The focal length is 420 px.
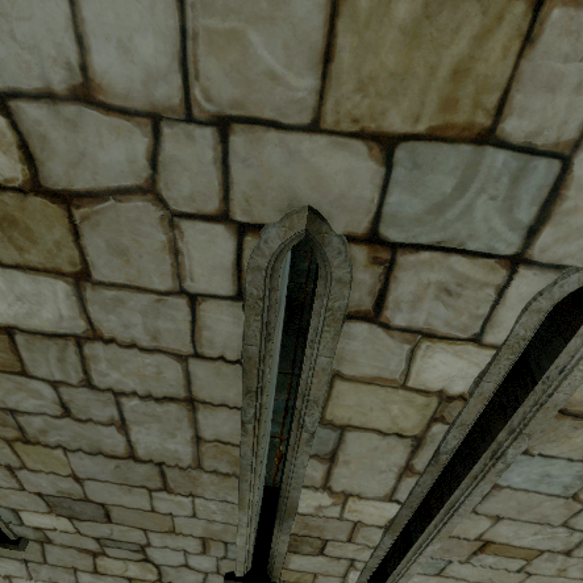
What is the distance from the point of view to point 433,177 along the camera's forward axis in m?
1.16

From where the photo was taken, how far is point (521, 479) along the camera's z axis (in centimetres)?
217

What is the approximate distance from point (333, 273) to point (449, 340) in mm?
532

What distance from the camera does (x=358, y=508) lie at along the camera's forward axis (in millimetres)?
2613

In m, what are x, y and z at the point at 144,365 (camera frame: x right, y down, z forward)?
(-0.65, 0.32, 1.91)

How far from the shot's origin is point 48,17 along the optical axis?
101cm

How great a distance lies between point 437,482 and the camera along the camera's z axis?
2.67m

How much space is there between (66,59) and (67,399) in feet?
5.49

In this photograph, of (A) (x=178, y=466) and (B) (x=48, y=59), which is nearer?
(B) (x=48, y=59)

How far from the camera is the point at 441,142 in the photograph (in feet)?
3.59

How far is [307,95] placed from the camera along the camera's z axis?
106 cm

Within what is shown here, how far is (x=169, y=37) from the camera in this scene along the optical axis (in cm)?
101

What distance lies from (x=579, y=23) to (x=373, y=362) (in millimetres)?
1236

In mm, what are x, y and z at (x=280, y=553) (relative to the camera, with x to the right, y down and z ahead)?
(-73, 1919, 3212)

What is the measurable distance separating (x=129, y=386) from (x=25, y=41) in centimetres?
146

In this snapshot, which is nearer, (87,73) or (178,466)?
(87,73)

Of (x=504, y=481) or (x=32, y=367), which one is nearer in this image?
(x=32, y=367)

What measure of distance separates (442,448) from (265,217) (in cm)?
145

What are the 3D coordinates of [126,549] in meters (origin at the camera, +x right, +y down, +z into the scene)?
(-1.35, 2.11, 3.62)

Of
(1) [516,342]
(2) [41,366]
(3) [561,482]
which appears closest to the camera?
(1) [516,342]

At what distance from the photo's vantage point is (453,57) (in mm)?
958

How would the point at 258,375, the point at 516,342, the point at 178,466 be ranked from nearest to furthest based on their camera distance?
the point at 516,342 → the point at 258,375 → the point at 178,466

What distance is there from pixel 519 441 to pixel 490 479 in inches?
14.7
